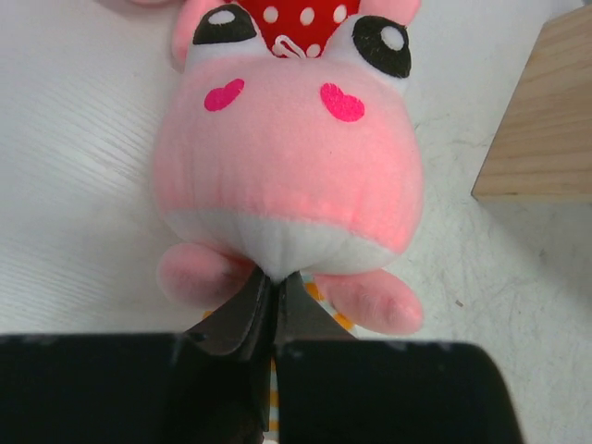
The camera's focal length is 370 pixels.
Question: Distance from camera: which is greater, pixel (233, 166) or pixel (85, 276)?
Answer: Pixel (85, 276)

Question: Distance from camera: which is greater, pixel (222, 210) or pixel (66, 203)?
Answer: Pixel (66, 203)

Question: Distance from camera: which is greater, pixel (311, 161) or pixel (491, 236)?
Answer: Pixel (491, 236)

